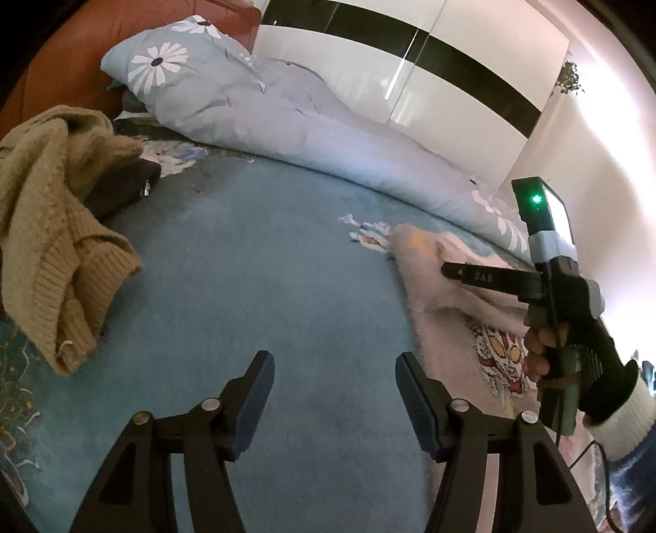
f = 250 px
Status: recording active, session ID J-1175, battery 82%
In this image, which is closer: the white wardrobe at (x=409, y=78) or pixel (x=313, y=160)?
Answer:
pixel (x=313, y=160)
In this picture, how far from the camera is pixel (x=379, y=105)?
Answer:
128.9 centimeters
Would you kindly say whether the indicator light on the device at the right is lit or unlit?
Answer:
Lit, glowing green
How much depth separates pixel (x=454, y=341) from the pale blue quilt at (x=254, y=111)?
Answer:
21.2 centimeters
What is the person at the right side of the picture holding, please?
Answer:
A black handheld gripper device
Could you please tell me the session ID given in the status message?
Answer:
J-1175
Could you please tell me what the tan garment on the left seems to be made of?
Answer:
Knitted wool or yarn
